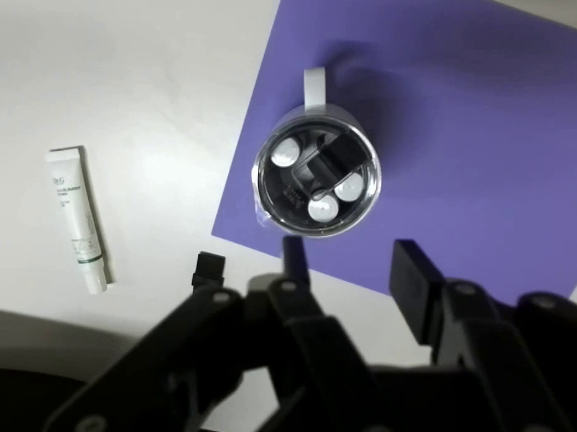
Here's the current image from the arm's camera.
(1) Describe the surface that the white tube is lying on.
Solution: A plain white surface
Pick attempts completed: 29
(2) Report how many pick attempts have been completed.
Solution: 29 pick attempts
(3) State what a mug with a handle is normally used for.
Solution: Holding drinks
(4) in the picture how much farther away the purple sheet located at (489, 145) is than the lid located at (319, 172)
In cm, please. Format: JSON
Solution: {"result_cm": 8.1}
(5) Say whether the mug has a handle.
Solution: Yes, it does
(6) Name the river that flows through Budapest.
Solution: The Danube
